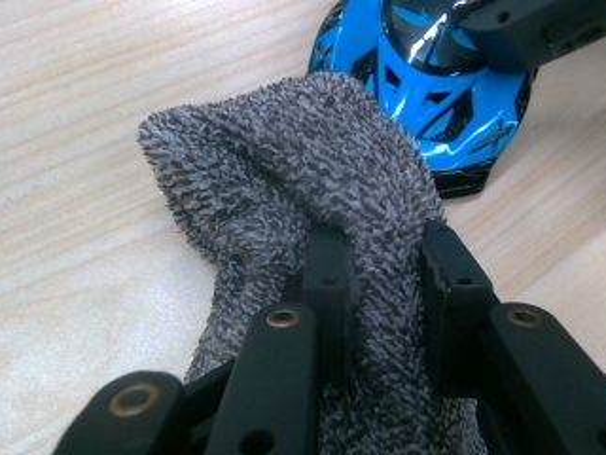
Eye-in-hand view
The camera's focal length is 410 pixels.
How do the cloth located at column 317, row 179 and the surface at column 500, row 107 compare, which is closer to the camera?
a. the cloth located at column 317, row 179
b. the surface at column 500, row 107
a
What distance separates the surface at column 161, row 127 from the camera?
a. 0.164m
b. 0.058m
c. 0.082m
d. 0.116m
c
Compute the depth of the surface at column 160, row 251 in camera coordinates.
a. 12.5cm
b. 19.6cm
a
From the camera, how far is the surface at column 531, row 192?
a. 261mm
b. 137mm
b
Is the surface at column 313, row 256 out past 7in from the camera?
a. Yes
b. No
b
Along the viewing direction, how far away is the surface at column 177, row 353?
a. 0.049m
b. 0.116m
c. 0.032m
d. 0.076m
b
